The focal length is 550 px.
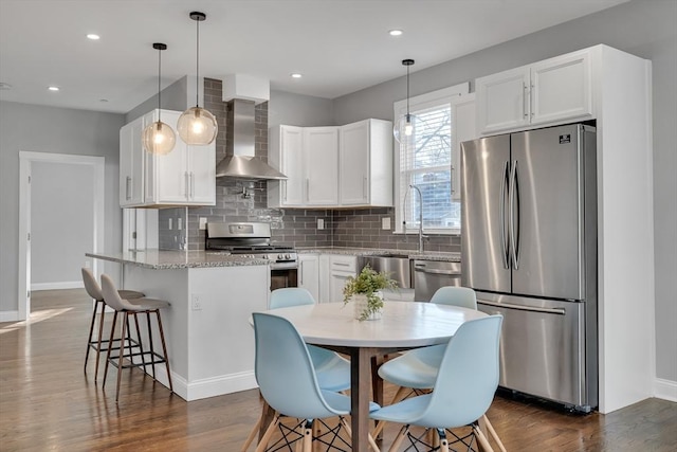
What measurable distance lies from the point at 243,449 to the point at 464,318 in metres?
1.23

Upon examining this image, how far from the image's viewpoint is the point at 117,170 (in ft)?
25.3

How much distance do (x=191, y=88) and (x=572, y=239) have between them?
13.3 feet

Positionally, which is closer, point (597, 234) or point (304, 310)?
point (304, 310)

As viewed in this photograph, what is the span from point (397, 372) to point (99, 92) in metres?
5.37

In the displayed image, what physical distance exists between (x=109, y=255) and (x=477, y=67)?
3770mm

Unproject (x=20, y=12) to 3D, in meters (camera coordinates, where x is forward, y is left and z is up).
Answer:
(4.06, 2.35, 1.58)

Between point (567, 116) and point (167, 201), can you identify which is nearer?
point (567, 116)

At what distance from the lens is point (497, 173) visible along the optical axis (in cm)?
386

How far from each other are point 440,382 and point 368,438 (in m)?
0.41

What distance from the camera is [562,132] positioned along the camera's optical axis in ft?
11.5

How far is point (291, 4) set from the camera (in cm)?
395

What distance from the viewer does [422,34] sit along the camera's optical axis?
4566 mm

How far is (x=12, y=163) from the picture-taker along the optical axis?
6973 mm

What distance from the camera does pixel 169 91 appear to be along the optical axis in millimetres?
6121

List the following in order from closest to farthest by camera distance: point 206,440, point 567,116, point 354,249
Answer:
point 206,440
point 567,116
point 354,249

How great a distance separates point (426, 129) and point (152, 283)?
2.99 meters

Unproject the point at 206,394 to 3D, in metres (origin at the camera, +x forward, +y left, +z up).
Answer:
(3.80, 0.91, -1.16)

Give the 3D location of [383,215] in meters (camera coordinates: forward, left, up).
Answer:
(6.11, -0.50, 0.12)

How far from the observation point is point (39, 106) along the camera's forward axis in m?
7.15

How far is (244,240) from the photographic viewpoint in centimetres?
605

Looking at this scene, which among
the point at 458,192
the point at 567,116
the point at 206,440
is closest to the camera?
the point at 206,440

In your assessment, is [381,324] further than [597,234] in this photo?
No
